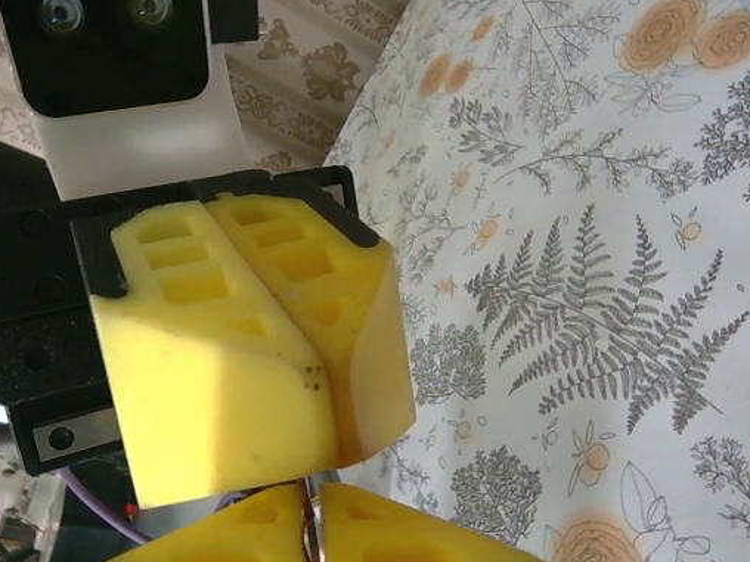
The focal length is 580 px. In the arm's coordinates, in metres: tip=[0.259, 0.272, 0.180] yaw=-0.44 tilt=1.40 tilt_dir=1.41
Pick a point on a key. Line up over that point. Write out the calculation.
Key: pixel (310, 522)
Going straight down, the gripper lands at: (312, 511)
Error right in the picture: about 0.011 m
Error up in the picture: about -0.008 m
Picture right, in the arm's axes = (cos(yaw), sin(yaw)) = (cos(-0.44), sin(-0.44)) = (0.905, -0.426)
Picture up, in the arm's axes = (-sin(yaw), cos(yaw)) = (0.426, 0.905)
Move = error right * picture right + error up * picture up = 0.011 * (0.905, -0.426) + (-0.008) * (0.426, 0.905) = (0.007, -0.012) m
Goal = tip + move = (0.259, 0.272) + (0.007, -0.012) = (0.266, 0.260) m
Distance to move = sqrt(0.007^2 + (-0.012)^2) = 0.014 m
Lined up already (within 0.02 m)? 0.014 < 0.02, so yes
